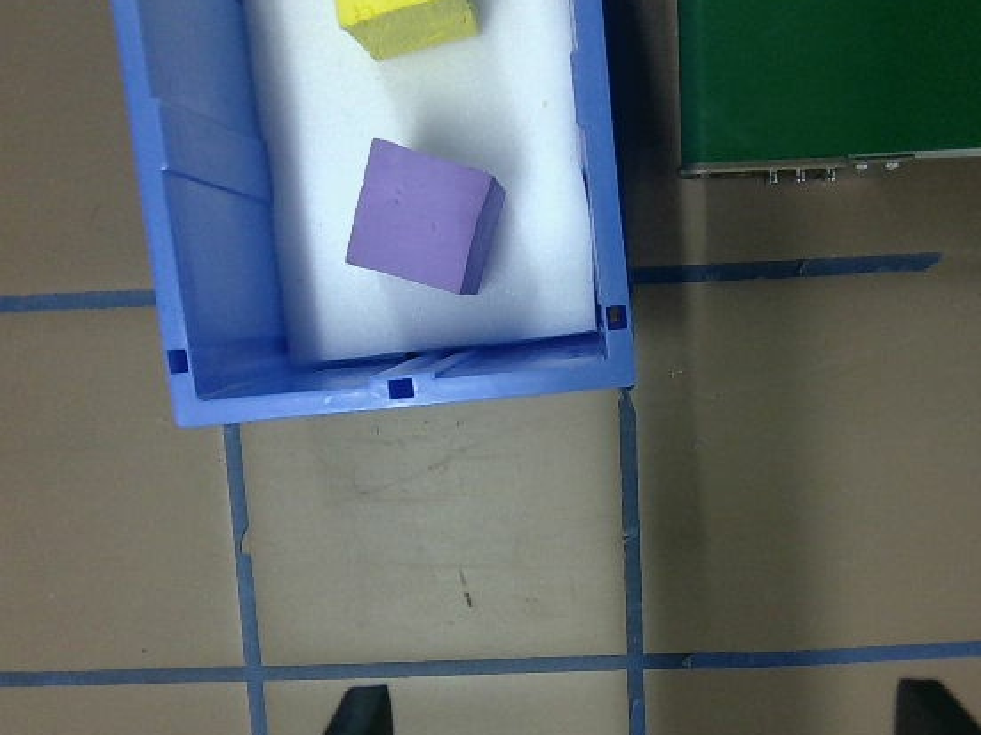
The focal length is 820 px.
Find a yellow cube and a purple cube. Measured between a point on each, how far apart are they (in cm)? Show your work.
Yellow cube: pixel (406, 16), depth ≈ 39.3 cm
Purple cube: pixel (423, 217), depth ≈ 39.2 cm
Difference across the image ≈ 9.7 cm
Depth difference = 39.3 - 39.2 = 0.1 cm
Distance = sqrt(difference across the image^2 + depth difference^2) = sqrt(9.7^2 + 0.1^2) = 9.7 cm
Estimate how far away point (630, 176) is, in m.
0.475
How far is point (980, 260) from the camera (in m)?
0.474
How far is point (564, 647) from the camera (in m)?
0.517
